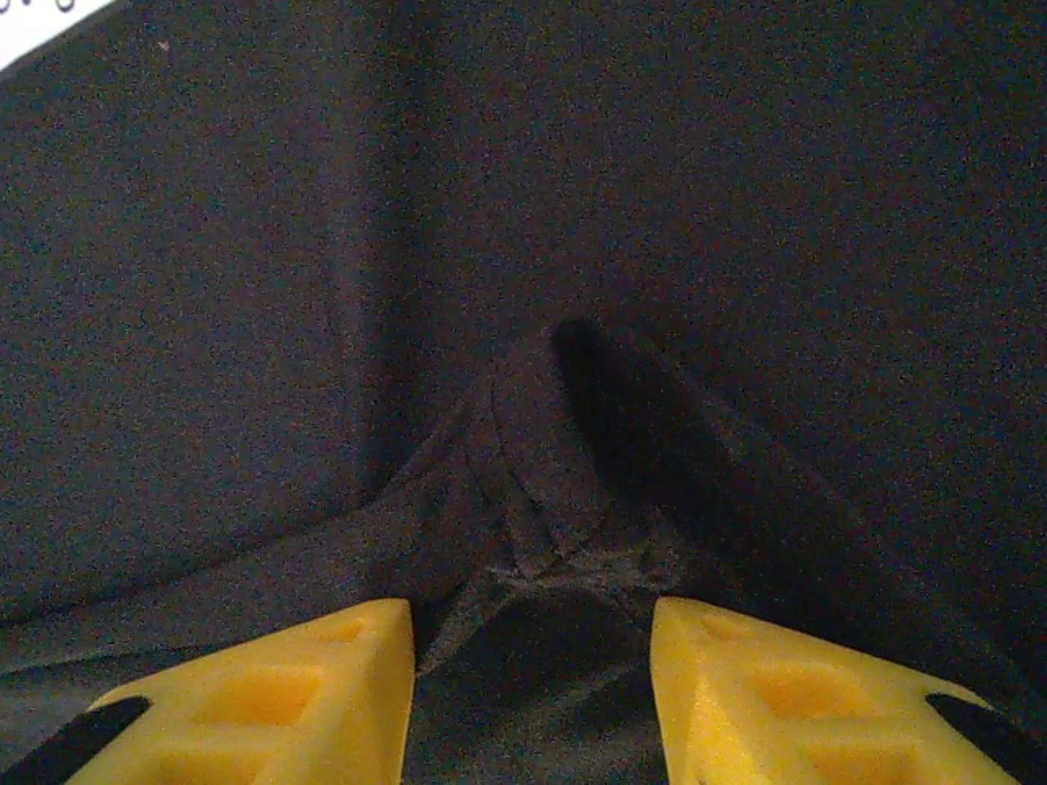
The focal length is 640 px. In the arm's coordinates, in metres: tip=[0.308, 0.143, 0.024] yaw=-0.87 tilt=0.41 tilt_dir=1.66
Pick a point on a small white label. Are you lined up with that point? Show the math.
Small white label: pixel (41, 25)
Going straight down, the gripper lands at: (541, 613)
Gap right in the image: about -0.086 m
Gap up in the image: about 0.090 m
Image right, in the arm's axes = (cos(yaw), sin(yaw)) = (cos(-0.87), sin(-0.87)) = (0.645, -0.764)
Image up, in the arm's axes = (-sin(yaw), cos(yaw)) = (0.764, 0.645)
Move = gap right * image right + gap up * image up = -0.086 * (0.645, -0.764) + 0.090 * (0.764, 0.645) = (0.013, 0.124) m
Target = tip + move = (0.308, 0.143) + (0.013, 0.124) = (0.321, 0.267) m
Distance to move = sqrt(0.013^2 + 0.124^2) = 0.125 m
Lined up (within 0.02 m)? 0.125 >= 0.02, so no
